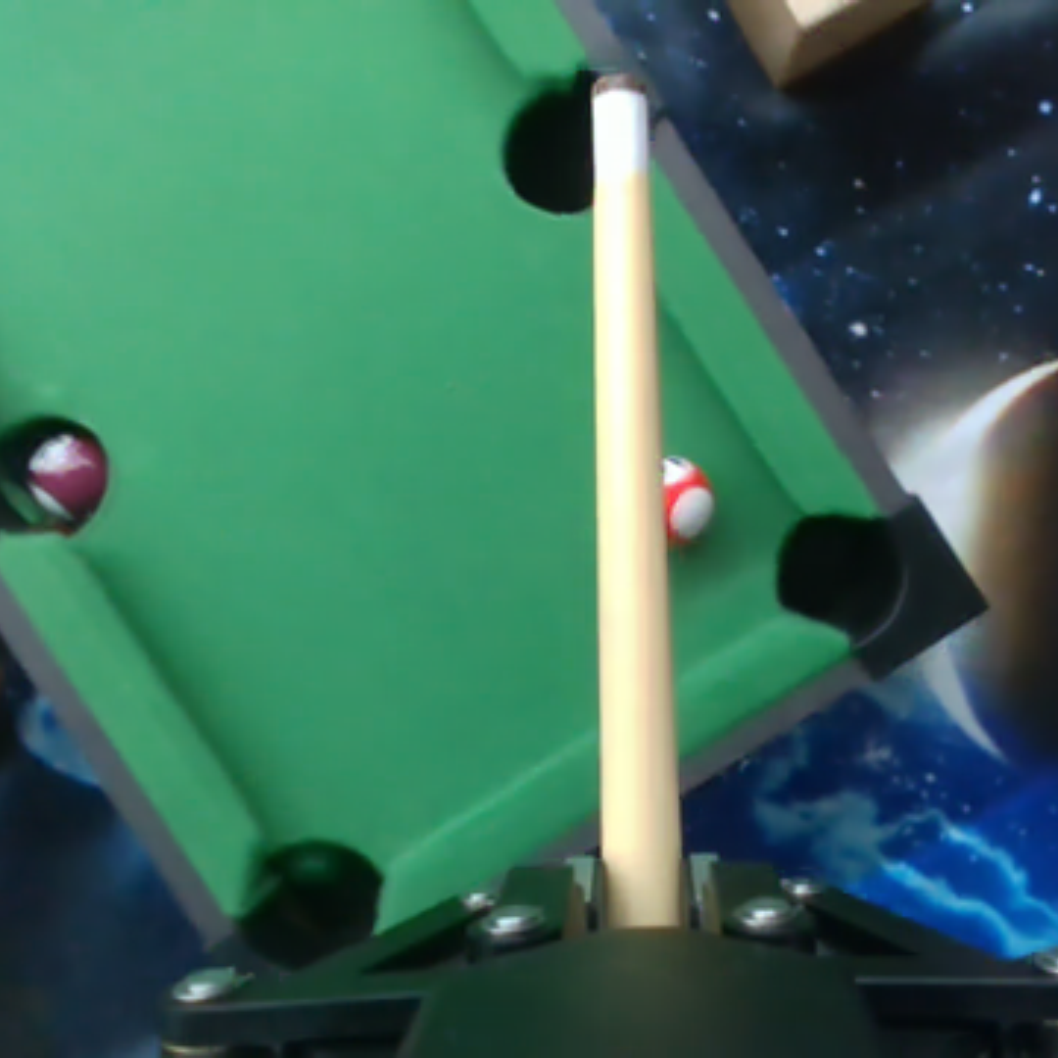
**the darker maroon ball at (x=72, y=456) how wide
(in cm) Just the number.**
2.3

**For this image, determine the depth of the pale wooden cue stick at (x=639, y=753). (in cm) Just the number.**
16.8

